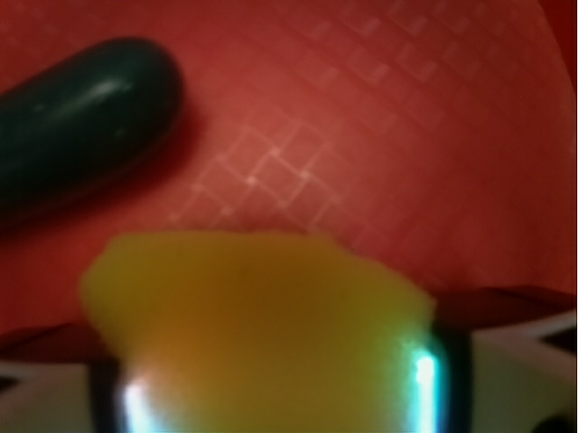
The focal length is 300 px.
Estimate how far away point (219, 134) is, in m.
0.063
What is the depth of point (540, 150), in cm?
6.9
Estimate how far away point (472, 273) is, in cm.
6.7
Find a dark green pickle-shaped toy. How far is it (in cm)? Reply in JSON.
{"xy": [76, 122], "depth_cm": 4.3}
